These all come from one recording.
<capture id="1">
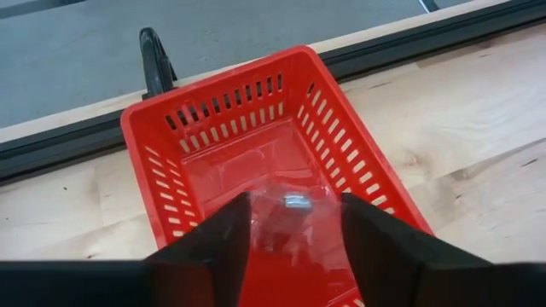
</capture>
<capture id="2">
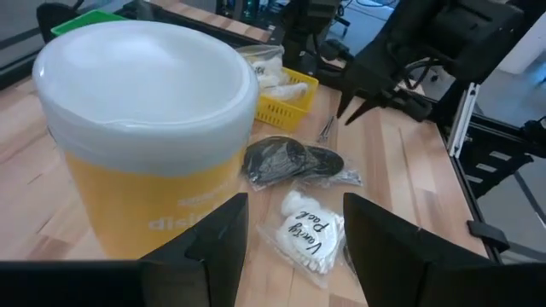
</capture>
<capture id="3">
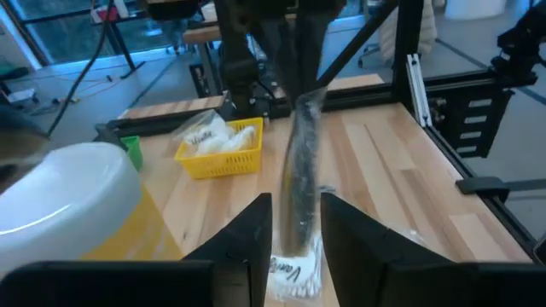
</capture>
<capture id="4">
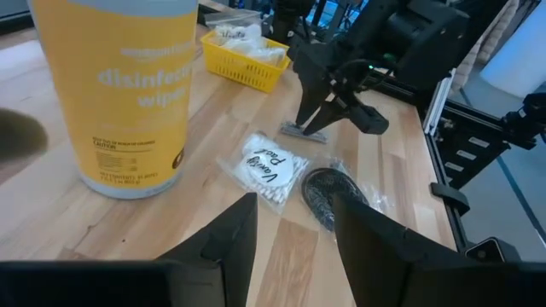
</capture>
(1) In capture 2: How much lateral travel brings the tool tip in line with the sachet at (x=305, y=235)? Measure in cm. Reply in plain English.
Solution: The lateral move that lines the hand up with the sachet at (x=305, y=235) is 2.4 centimetres right.
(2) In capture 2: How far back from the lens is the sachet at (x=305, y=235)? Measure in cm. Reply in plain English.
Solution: The sachet at (x=305, y=235) sits 31.1 centimetres from the camera.
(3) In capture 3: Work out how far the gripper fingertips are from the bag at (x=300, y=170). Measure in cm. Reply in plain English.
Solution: From the fingertips, the distance to the bag at (x=300, y=170) comes to 2.9 centimetres.
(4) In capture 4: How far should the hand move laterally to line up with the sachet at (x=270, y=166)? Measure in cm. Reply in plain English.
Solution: Measured sideways from the fingers, the position of the sachet at (x=270, y=166) is 1.6 centimetres left.
